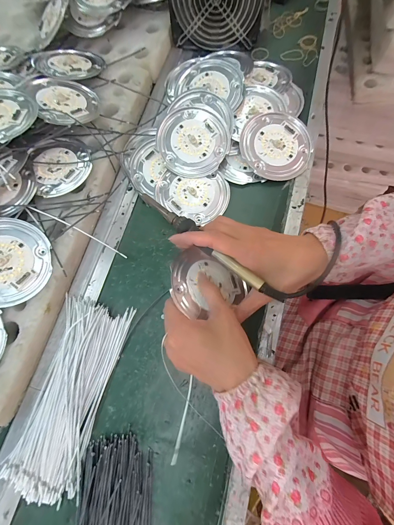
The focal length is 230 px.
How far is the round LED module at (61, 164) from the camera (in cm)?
32.9
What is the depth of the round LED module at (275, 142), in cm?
34.4
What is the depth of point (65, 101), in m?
0.337
